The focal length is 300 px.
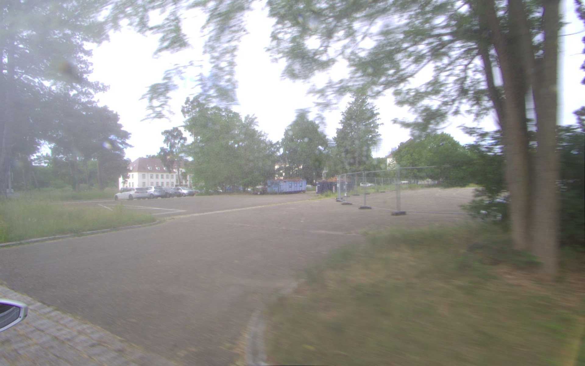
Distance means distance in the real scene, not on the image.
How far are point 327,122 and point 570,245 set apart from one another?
4614mm

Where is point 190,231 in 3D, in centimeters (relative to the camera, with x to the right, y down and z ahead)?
(-335, 133, 980)

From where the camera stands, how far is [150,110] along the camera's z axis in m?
3.49

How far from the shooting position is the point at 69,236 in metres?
9.58

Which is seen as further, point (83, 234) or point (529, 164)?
point (83, 234)

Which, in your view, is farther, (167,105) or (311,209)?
(311,209)

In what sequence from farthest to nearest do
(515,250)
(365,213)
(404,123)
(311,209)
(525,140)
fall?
(311,209)
(365,213)
(404,123)
(515,250)
(525,140)

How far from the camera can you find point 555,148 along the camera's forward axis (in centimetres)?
344

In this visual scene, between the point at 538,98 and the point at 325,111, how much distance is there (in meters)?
2.60

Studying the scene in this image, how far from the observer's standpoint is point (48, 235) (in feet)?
30.5

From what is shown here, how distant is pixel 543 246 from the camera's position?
3.59 metres

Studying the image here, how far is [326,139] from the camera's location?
419 cm

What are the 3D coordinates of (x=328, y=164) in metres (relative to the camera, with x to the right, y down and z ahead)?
(0.50, -0.32, 4.23)

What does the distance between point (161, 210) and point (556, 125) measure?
17435 millimetres

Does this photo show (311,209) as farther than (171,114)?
Yes

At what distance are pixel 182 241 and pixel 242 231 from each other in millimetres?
2155

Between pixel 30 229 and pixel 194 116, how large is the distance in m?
9.01

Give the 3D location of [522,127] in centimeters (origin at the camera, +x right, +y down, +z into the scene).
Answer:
(303, -78, 395)

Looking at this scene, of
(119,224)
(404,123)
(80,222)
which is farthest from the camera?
(119,224)

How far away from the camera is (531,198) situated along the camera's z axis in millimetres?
3930

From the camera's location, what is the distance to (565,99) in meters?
3.31

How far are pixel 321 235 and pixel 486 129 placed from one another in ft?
15.6

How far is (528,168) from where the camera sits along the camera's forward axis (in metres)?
3.95
